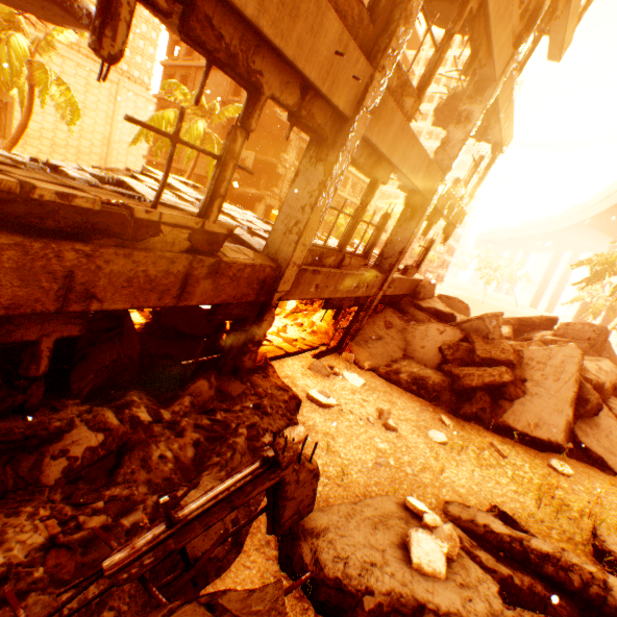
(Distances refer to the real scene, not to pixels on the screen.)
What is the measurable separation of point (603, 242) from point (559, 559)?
7034 centimetres

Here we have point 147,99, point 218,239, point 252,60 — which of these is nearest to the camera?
point 252,60

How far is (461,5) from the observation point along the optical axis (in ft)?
18.1

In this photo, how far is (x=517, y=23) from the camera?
24.0 ft

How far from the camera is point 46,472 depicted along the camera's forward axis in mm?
3438

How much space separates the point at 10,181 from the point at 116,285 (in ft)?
3.91

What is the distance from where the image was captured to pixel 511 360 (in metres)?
9.50

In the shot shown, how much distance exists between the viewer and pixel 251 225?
24.3 ft

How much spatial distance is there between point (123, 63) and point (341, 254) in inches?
3640

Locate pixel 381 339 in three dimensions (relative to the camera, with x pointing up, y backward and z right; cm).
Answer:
(-100, -1087, 240)

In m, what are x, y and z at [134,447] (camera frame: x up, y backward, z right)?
(-1.62, -3.92, -2.02)

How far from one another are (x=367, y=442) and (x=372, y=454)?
0.34 meters

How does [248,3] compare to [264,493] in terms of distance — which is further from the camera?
[264,493]

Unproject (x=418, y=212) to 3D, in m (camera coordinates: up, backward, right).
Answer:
(2.63, -9.06, 3.01)

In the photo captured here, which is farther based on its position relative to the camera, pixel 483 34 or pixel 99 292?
pixel 483 34

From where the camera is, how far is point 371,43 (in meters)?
4.35

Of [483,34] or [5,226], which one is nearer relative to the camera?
[5,226]

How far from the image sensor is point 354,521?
3.82 m

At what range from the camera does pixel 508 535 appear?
178 inches

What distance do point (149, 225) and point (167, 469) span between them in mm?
2756

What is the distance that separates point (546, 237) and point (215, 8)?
7867 centimetres

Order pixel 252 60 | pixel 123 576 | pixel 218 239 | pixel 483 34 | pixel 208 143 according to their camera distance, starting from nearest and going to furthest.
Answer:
pixel 123 576 → pixel 252 60 → pixel 218 239 → pixel 483 34 → pixel 208 143

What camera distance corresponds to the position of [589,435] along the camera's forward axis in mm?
8895
